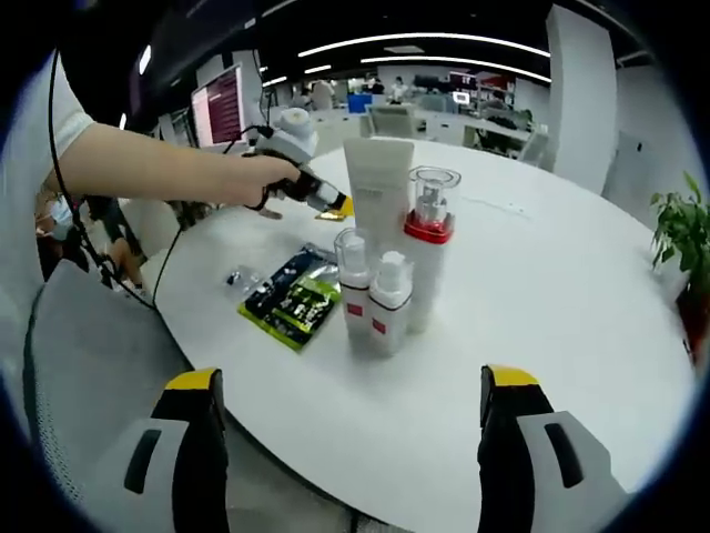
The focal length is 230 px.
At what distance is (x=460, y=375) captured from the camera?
0.660ft

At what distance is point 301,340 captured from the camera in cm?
25.0

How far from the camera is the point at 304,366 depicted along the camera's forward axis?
228 mm

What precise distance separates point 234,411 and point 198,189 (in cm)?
24.1

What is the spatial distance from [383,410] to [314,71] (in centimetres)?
608.7

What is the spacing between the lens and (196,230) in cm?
49.7

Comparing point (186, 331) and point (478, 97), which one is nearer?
point (186, 331)

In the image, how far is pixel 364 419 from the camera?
182 millimetres

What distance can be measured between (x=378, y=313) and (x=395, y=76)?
5.89 meters

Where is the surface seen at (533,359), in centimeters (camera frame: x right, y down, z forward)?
(20.8, 10.5, 19.4)

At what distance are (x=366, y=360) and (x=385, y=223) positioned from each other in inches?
5.41

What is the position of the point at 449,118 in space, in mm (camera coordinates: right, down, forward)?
(1077, -1629, 2021)

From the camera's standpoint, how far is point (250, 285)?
0.33 meters

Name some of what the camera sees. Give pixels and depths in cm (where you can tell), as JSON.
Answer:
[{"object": "clear cap", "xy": [352, 252]}, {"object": "tall white tube", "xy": [377, 189], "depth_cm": 18.4}, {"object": "red collar", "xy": [427, 239], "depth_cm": 17.2}]

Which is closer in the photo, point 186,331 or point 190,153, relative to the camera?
point 190,153

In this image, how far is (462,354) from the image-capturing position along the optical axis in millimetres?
219

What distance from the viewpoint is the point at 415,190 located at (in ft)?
0.56
